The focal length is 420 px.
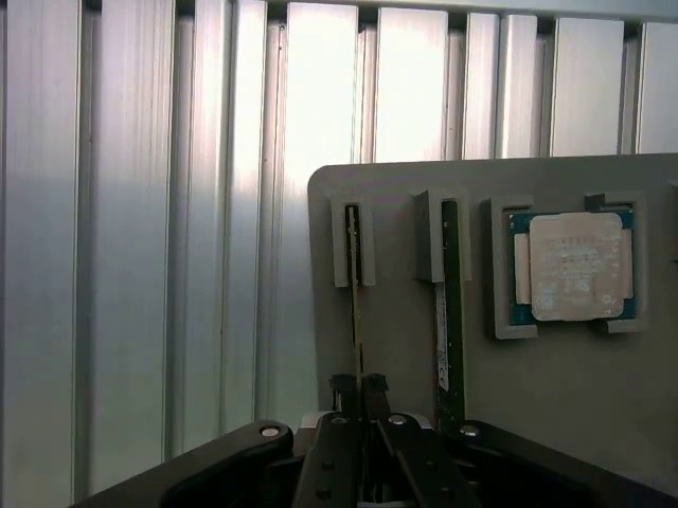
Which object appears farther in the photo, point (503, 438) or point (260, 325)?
point (260, 325)

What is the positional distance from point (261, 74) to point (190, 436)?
0.535 feet

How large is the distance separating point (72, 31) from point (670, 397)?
30.5 centimetres

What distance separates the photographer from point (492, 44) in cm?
18.4

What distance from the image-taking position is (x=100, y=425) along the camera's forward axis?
7.20 inches

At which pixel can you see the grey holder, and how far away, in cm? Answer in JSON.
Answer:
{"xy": [552, 391], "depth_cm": 17.8}

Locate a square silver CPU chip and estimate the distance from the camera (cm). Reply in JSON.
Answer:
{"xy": [572, 264], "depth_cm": 16.3}

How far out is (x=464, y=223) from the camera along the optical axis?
0.15 m

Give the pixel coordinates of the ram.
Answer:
(353, 306)

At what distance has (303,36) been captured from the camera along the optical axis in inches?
7.14

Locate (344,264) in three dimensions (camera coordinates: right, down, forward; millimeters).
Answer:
(3, 2, 158)

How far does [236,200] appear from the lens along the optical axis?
0.598 ft

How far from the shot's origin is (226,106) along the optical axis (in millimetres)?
182

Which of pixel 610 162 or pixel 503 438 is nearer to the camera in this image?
pixel 503 438

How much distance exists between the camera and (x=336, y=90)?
0.598 ft

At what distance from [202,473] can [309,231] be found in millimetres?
108

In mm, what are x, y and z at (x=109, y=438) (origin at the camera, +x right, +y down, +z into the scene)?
(-101, 80, 183)

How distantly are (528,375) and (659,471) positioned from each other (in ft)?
0.24

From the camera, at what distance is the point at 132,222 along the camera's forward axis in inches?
7.14
